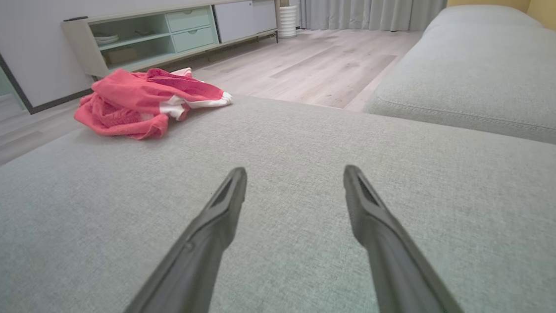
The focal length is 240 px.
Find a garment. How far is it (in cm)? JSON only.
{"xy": [142, 102], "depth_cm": 34.0}
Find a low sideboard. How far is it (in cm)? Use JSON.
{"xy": [172, 36], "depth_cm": 189.7}
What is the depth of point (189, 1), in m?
2.264
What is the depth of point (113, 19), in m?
1.564
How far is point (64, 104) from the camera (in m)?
1.694
